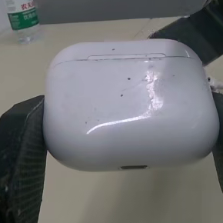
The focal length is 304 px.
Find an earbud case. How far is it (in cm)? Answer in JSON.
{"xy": [131, 102], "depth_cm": 8.6}
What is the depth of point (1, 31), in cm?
80.4
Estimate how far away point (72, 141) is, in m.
0.082
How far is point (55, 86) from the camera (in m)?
0.093
